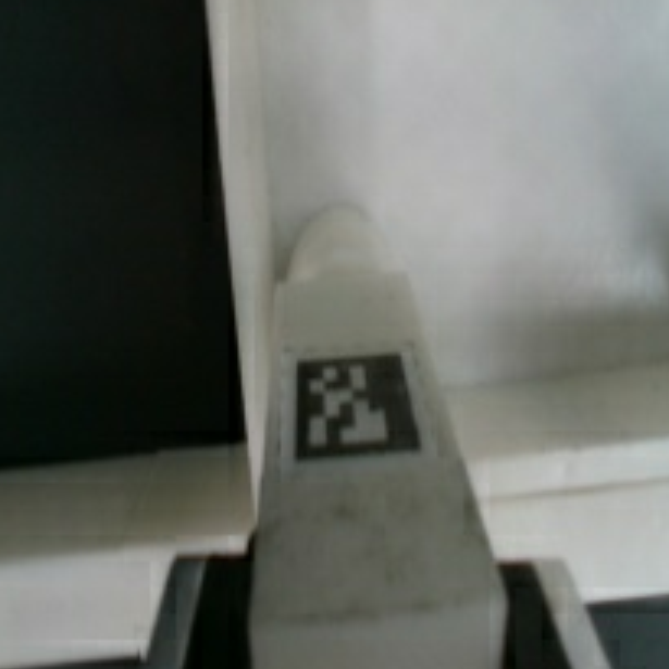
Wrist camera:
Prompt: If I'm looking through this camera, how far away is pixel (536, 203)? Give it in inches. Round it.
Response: 6

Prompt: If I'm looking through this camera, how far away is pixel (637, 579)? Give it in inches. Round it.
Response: 6

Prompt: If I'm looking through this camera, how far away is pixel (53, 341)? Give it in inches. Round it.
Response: 6

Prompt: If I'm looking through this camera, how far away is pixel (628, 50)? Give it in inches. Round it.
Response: 5

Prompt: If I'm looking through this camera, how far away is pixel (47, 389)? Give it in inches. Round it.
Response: 7

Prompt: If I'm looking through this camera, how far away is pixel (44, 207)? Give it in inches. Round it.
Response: 6

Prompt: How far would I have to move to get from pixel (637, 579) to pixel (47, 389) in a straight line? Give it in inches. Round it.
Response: 7

